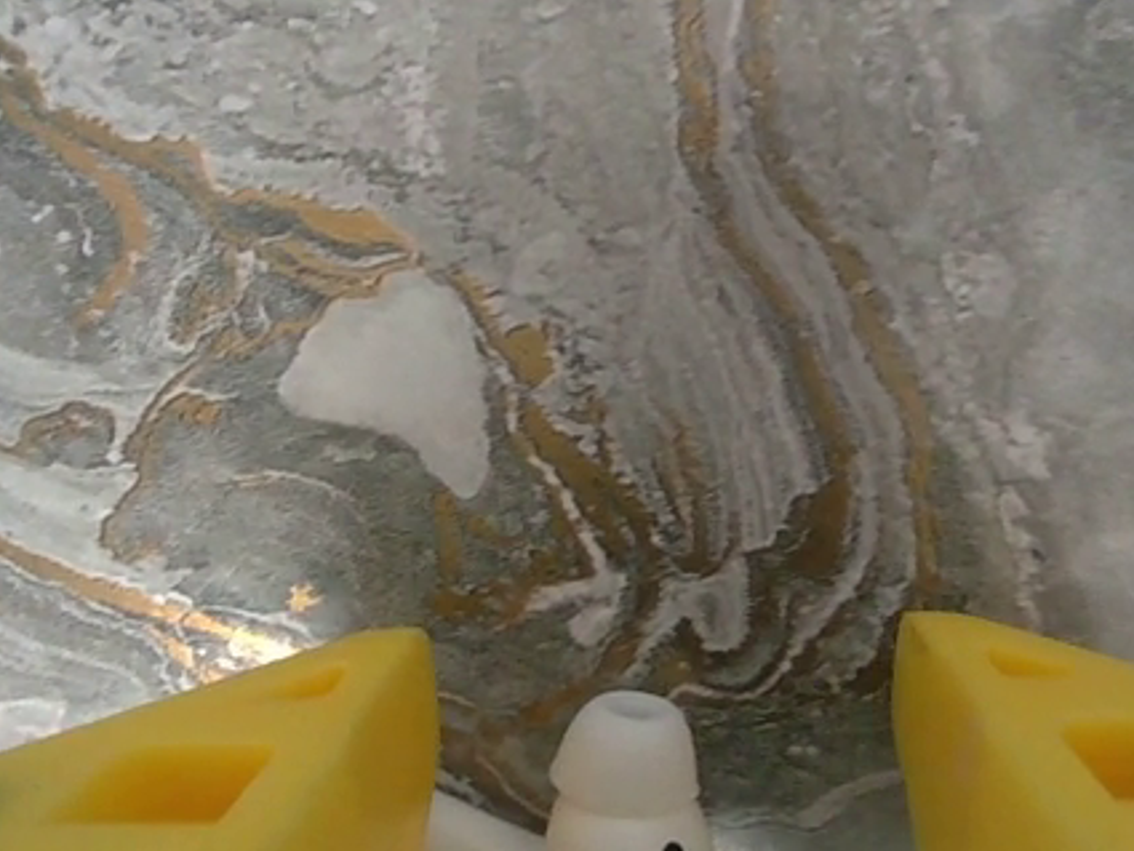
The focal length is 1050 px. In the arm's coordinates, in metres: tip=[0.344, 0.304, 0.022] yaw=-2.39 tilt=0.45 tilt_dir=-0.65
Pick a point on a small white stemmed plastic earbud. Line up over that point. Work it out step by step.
Small white stemmed plastic earbud: at (628, 830)
Spot straight below the gripper: (667, 654)
Offset right in the image ≈ -0.003 m
Offset up in the image ≈ -0.011 m
Image right, in the arm's axes = (cos(yaw), sin(yaw)) = (cos(-2.39), sin(-2.39)) = (-0.731, -0.683)
Image up, in the arm's axes = (-sin(yaw), cos(yaw)) = (0.683, -0.731)
Move = offset right · image right + offset up · image up = -0.003 · (-0.731, -0.683) + (-0.011) · (0.683, -0.731) = (-0.005, 0.010) m
Target = tip + move = (0.344, 0.304) + (-0.005, 0.010) = (0.339, 0.314) m
Length of the move = √((-0.005)² + 0.010²) = 0.011 m
Lined up already (within 0.02 m)? 0.011 < 0.02, so yes
